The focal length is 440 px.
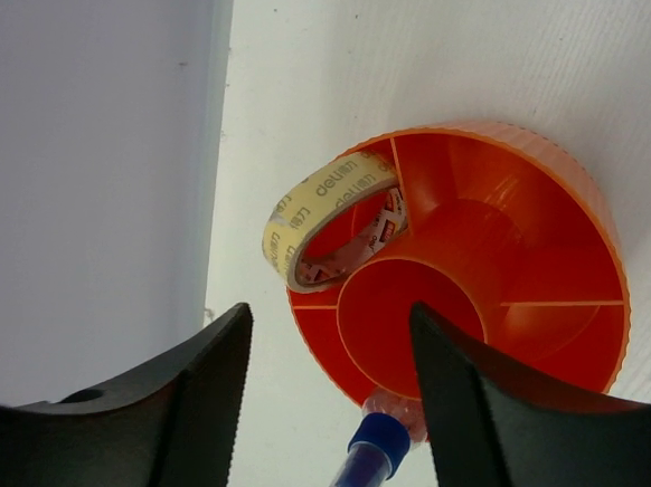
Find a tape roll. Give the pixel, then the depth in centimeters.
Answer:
[327, 190], 16.6 centimeters

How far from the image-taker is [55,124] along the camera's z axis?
0.27 meters

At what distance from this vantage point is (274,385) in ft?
1.30

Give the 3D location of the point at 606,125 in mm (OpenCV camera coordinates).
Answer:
(139, -58, 214)

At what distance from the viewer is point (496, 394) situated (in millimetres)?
77

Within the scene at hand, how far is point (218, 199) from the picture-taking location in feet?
1.20

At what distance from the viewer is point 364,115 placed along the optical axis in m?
0.28

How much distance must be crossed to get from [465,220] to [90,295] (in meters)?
0.29

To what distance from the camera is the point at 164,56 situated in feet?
1.04

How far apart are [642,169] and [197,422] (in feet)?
0.76

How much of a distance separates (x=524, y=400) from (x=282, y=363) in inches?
13.00

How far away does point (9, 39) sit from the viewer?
23.2 centimetres

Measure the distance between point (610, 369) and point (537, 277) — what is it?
0.04 meters

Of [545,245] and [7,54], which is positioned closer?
[545,245]

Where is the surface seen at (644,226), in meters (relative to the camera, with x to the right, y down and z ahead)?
(0.162, -0.009, 0.217)

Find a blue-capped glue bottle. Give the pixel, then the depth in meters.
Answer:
[368, 454], 0.172 meters

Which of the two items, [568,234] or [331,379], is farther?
[331,379]

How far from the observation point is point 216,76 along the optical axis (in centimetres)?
33.6

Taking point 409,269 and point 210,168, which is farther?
point 210,168
